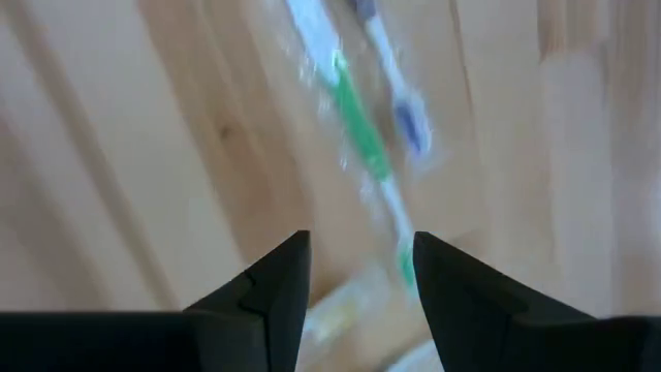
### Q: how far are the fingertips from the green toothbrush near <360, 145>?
roughly 5.9 cm

